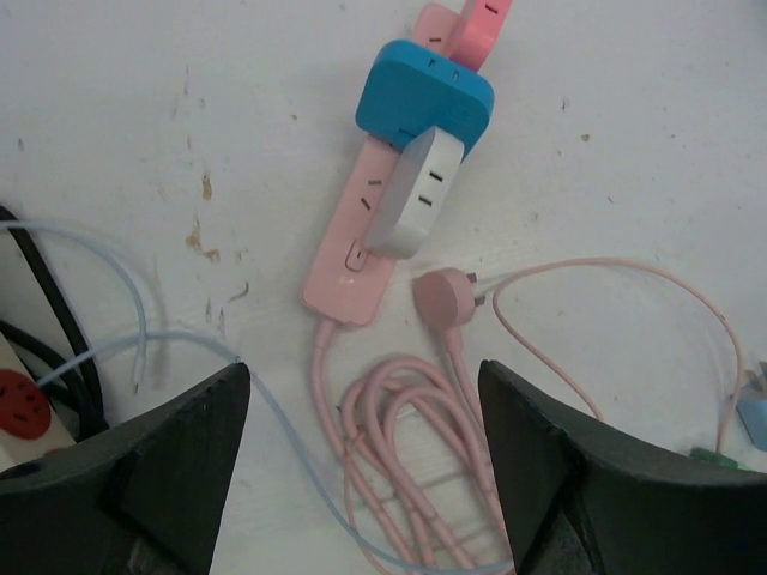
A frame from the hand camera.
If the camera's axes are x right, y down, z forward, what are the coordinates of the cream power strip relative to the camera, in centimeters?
[-16.3, 6.4, 21.0]

